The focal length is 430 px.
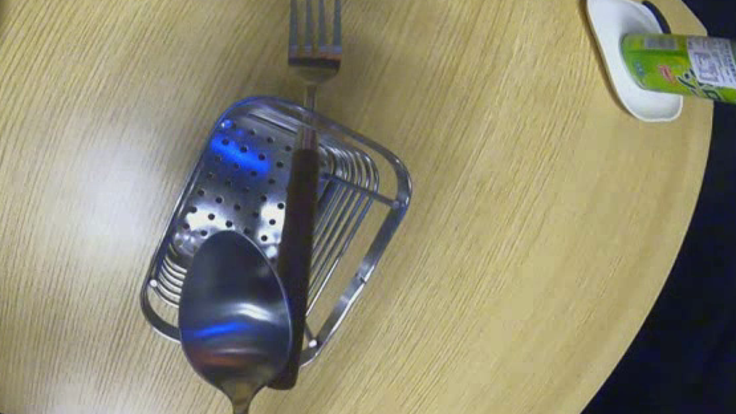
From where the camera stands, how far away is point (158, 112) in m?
0.215

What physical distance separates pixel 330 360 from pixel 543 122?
246 millimetres

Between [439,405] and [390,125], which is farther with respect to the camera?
[439,405]

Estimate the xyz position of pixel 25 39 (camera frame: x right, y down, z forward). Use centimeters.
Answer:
(-17.9, -13.0, 17.9)

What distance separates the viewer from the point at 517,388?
34.0 centimetres

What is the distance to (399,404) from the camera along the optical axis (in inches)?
11.85

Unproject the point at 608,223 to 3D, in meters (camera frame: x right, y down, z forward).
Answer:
(0.209, 0.002, 0.336)

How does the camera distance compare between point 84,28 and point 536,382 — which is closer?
point 84,28

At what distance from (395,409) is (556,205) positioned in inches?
8.52

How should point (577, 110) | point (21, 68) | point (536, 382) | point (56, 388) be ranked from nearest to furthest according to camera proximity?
point (21, 68) < point (56, 388) < point (577, 110) < point (536, 382)

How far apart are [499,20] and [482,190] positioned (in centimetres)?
14.4

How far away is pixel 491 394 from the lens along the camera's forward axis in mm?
331

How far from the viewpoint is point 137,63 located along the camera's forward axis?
0.677ft

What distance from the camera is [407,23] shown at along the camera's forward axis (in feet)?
0.836

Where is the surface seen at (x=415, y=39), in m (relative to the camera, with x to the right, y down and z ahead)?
(0.037, -0.123, 0.258)

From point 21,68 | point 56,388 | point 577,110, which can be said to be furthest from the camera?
point 577,110

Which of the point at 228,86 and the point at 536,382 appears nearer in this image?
the point at 228,86

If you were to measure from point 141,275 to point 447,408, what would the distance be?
26.4cm

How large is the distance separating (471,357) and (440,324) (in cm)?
4.9

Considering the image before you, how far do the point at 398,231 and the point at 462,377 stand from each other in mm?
150

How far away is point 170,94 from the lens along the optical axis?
21.6 centimetres

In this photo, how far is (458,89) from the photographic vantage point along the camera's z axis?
0.892 feet

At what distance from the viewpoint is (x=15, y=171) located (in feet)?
0.620
